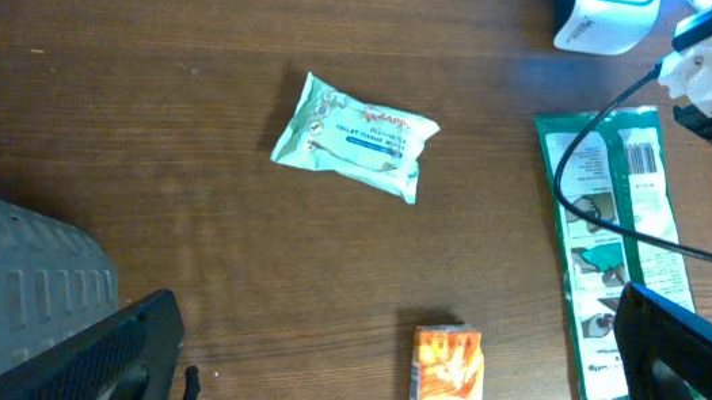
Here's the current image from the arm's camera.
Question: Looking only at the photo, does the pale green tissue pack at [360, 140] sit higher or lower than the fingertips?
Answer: The pale green tissue pack at [360, 140] is higher in the photo.

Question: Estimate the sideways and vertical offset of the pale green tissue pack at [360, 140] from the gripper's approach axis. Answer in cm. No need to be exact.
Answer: It's 4cm to the left and 8cm down.

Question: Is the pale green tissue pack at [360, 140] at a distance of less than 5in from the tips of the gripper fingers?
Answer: No

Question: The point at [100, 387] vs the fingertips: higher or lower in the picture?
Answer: The point at [100, 387] is lower in the picture.

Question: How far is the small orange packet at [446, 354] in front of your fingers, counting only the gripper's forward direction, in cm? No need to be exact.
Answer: Looks like 18cm.

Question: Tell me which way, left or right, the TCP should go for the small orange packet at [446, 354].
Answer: Right, I think.

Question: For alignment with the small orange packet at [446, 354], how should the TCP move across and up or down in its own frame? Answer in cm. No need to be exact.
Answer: The gripper should go 4cm to the right and 23cm down.

